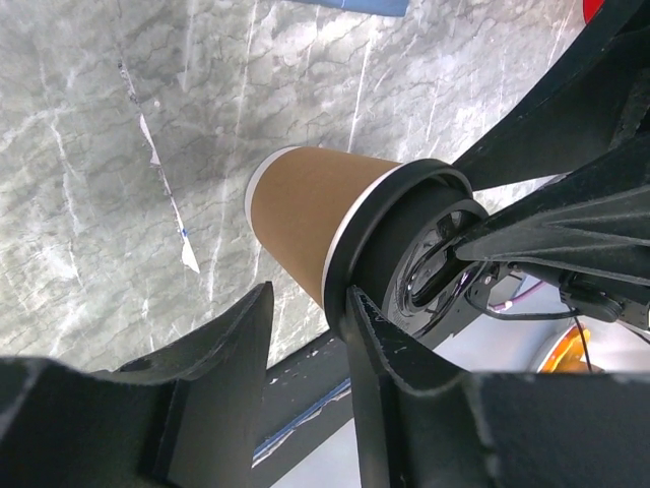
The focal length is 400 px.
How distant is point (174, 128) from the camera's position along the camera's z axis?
0.596ft

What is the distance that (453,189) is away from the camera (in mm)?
159

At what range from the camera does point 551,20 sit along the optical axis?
1.114ft

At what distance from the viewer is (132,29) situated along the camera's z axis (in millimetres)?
156

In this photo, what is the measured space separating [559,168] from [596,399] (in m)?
0.171

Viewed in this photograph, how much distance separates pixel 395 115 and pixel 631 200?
0.166 metres

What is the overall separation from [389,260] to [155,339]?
14.9cm

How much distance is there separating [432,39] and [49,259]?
0.831 feet

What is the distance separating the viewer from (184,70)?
17.4cm

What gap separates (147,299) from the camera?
0.683ft

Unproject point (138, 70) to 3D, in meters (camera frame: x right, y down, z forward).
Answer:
(-0.077, -0.073, 0.163)

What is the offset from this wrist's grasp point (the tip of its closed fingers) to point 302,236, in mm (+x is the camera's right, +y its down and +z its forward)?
(-3, -22, 15)

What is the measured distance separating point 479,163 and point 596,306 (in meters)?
0.295

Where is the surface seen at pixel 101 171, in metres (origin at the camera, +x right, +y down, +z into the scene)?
(-0.096, -0.032, 0.170)

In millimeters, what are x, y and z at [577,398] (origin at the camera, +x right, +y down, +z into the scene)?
(21, 12, 32)

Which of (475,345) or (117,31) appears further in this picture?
(475,345)

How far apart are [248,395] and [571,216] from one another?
0.396 ft

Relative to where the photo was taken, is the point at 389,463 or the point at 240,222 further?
the point at 240,222

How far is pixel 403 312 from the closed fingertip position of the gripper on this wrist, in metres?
0.042

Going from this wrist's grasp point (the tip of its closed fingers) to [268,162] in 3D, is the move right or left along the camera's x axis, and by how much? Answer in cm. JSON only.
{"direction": "left", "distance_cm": 2.4}

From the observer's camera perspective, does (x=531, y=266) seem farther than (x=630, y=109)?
Yes

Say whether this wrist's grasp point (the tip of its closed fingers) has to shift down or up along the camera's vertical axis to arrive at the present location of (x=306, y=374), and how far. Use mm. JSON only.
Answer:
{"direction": "down", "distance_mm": 85}

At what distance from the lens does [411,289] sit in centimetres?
16.2

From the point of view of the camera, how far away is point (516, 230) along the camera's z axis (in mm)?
148

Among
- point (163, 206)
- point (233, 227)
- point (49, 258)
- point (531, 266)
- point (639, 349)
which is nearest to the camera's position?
point (49, 258)

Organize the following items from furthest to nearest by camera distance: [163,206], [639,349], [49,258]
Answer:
[639,349] → [163,206] → [49,258]

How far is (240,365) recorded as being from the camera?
95mm
